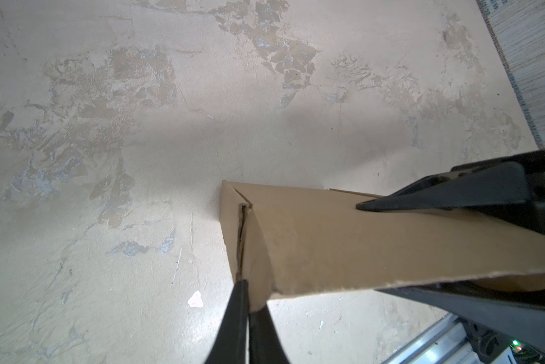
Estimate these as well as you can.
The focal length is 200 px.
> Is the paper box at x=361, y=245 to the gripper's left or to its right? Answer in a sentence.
The answer is right.
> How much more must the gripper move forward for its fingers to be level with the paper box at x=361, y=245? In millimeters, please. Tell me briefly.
7 millimeters ahead.
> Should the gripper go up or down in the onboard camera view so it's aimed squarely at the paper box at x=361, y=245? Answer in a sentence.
Camera frame says up.
